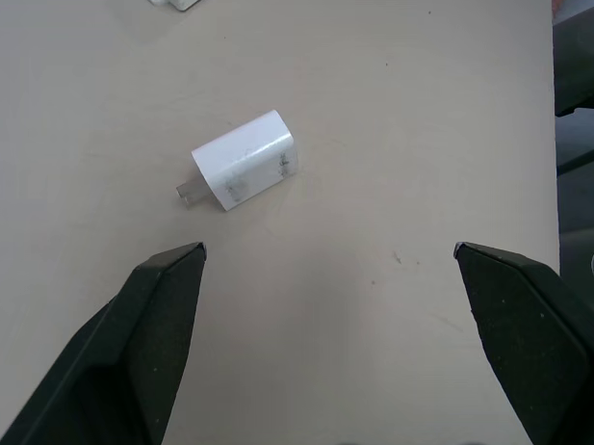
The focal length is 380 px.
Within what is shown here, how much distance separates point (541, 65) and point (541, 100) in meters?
0.02

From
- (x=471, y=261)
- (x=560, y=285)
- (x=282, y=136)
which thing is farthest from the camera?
(x=282, y=136)

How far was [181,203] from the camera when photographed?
0.19 meters

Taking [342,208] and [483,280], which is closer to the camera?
[483,280]

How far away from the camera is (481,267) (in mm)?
91

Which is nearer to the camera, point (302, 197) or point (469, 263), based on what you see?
point (469, 263)

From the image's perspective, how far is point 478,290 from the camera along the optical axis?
92 mm

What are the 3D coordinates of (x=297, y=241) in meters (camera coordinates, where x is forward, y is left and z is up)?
(0.182, 0.000, -0.009)

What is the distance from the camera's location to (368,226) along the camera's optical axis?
18.3cm

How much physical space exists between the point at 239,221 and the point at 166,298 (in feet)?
0.38

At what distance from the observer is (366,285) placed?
172mm

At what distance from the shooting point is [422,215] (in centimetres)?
18.4

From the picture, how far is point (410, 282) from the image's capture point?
172 millimetres

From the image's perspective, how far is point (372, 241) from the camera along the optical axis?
180 mm

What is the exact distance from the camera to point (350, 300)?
0.554ft

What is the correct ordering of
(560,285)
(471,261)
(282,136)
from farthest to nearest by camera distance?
(282,136), (471,261), (560,285)

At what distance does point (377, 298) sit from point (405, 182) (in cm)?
6.1

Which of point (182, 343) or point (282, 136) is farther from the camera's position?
point (282, 136)

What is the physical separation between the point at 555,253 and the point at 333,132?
0.398 ft

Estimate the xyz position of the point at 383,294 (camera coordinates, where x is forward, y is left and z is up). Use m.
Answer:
(0.170, -0.039, -0.032)

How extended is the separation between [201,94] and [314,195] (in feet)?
0.29

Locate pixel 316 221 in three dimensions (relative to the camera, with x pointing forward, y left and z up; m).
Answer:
(0.185, -0.009, 0.001)

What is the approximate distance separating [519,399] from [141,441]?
7.3cm
